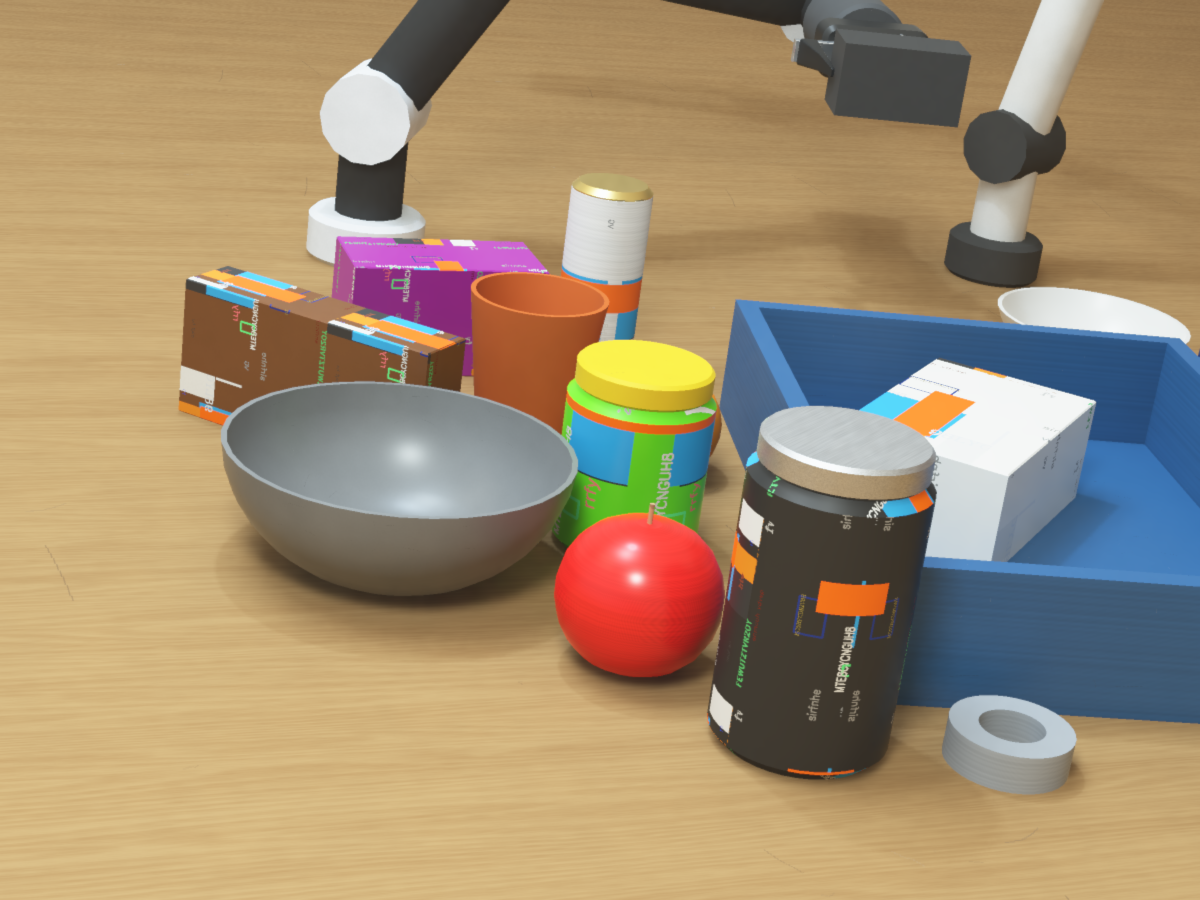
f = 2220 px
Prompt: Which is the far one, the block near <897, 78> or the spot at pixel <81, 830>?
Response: The block near <897, 78>

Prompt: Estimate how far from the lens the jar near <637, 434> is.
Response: 1.17 m

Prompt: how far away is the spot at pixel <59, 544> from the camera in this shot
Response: 1.14 m

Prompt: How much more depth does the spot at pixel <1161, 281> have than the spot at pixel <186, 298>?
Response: 0.57 m

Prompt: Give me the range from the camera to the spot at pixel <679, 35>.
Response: 2.64 m

